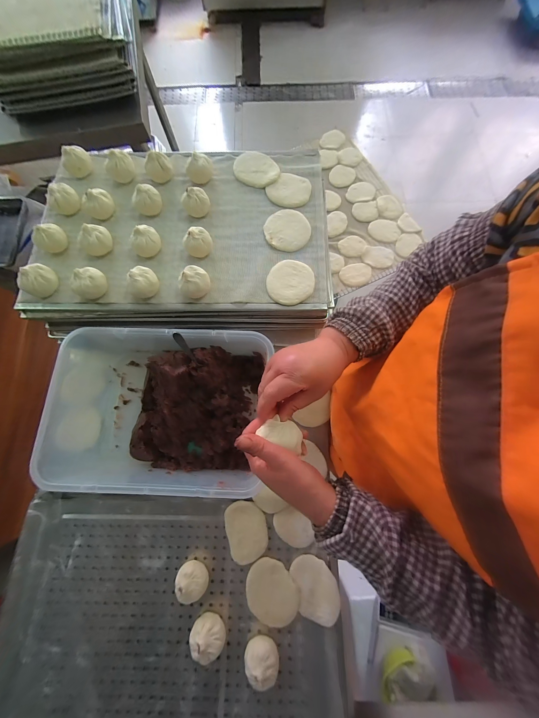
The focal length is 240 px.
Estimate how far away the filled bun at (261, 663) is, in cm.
38.4
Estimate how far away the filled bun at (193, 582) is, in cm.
42.1
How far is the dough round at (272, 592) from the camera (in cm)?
42.2
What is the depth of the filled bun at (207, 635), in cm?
39.6
